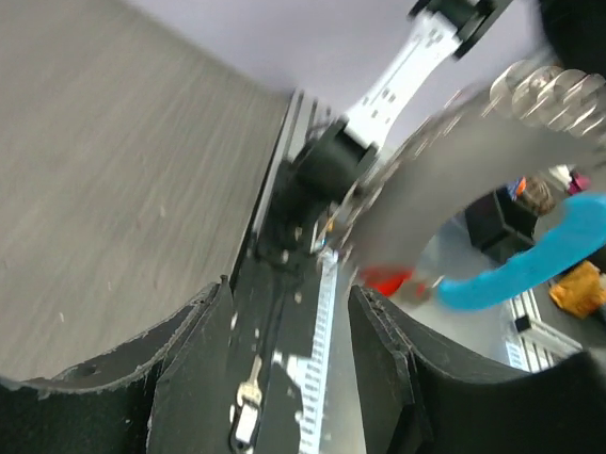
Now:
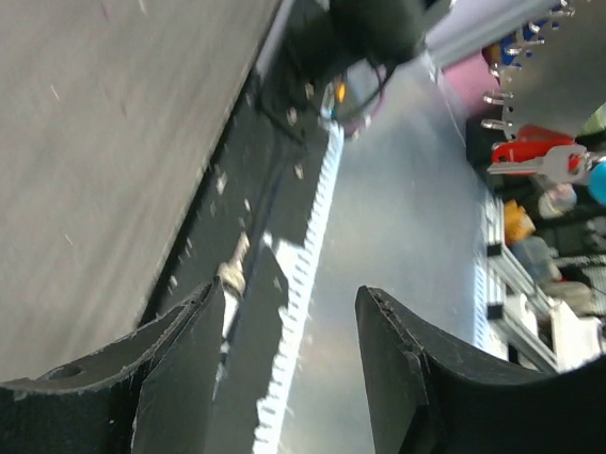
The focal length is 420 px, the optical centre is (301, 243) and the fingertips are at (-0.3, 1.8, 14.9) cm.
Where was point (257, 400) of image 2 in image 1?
out of view
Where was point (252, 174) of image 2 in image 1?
[258, 308]
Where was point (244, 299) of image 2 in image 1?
[262, 410]
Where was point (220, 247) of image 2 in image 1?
[238, 371]
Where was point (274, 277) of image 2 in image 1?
[287, 388]
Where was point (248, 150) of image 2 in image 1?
[253, 290]
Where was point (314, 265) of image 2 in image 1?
[324, 372]
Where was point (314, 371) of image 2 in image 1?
out of view
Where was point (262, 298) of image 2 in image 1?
[279, 407]
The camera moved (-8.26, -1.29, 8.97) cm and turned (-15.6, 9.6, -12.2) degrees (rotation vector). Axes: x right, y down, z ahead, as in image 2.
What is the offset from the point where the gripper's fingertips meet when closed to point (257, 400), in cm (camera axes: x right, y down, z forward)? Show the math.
Same point in image 1: out of view, so can't triangulate
Depth by eye ≈ 31.1 cm
Right of the camera = (x - centre x) · depth / focal length = (257 - 301) · 31.1 / 420 = -3.3 cm
Down from the camera = (y - centre y) · depth / focal length = (400 - 243) · 31.1 / 420 = 11.6 cm
From the fingertips = (right, down, depth) - fingertips = (-3.3, 11.6, 31.1) - (-0.3, 1.8, 14.9) = (-3.0, 9.8, 16.2) cm
Is that point where the fingertips would close? no
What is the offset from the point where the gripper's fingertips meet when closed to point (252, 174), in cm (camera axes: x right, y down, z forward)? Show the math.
Same point in image 1: (258, 308)
Lens distortion: small
With the camera's turn undone = (258, 308) rotated by (15.6, -9.6, 12.2) degrees = (184, 175)
Parallax in x = 184 - 252 = -68 px
Pixels from centre = 184 - 301 = -117 px
Depth = (focal length · move right - pixels from centre · move ahead) / parallax = (420 · (-8.26) - (-117) · 8.97) / (-68) = (-3469.2 - (-1049.49)) / (-68) = -2419.71 / (-68) = 35.6 cm
Right of the camera = (x - centre x) · depth / focal length = (252 - 301) · 35.6 / 420 = -4.2 cm
Down from the camera = (y - centre y) · depth / focal length = (174 - 243) · 35.6 / 420 = -5.8 cm
From the fingertips = (right, down, depth) - fingertips = (-4.2, -5.8, 35.6) - (-0.3, 1.8, 14.9) = (-3.9, -7.6, 20.7) cm
Is that point where the fingertips would close? no
